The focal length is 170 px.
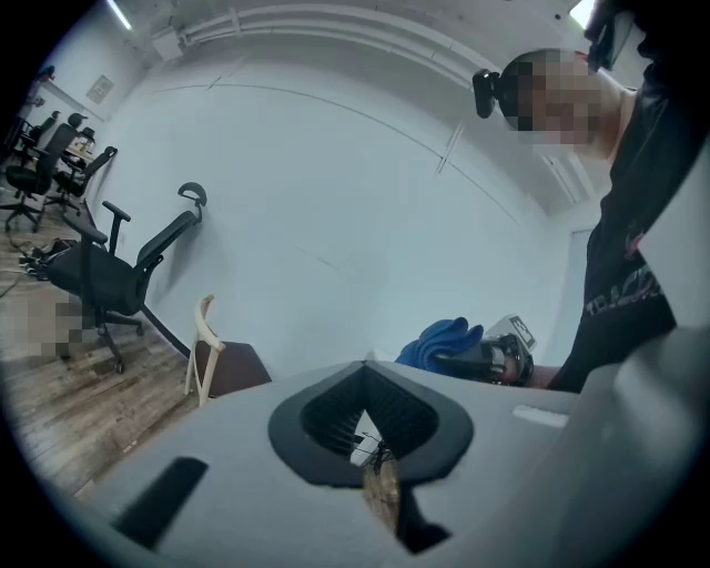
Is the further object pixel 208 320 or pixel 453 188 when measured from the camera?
pixel 453 188

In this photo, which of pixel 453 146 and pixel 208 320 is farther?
pixel 453 146

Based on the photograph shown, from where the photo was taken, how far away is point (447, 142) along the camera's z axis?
1.006m

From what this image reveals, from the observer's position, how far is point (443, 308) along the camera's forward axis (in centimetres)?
103.6

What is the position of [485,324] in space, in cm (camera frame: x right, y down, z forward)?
(96.5, 32.0, 108.6)

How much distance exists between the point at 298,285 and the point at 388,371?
0.917 m

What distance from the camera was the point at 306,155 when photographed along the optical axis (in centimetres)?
91.4

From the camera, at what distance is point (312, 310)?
946 mm

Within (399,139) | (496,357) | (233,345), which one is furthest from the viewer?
(399,139)

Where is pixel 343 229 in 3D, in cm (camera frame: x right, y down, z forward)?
(-9.2, -31.5, 95.3)

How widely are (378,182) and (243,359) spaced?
1312 mm

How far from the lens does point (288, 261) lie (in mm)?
925

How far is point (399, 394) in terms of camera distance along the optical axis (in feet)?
0.243

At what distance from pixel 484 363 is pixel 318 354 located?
0.954 meters

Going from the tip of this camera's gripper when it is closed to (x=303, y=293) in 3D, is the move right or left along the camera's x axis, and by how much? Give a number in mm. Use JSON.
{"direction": "left", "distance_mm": 329}

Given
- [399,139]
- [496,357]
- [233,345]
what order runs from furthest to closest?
[399,139], [233,345], [496,357]

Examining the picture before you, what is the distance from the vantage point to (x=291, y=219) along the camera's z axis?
91.9 cm

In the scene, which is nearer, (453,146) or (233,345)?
(233,345)

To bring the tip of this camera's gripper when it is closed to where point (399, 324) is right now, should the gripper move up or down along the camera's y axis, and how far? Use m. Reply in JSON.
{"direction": "down", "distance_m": 0.206}

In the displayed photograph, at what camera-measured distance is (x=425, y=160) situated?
3.256 feet

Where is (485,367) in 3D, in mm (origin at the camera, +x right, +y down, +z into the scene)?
(146, 99, 155)

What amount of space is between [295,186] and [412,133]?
3.109 feet

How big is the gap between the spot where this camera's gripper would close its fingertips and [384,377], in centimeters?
2.3

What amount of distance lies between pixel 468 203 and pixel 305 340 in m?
1.457

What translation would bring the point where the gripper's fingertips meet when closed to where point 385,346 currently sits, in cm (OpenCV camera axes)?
(15.7, 34.6, 89.0)

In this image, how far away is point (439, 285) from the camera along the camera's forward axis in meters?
1.028

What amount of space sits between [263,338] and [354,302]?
0.606 meters
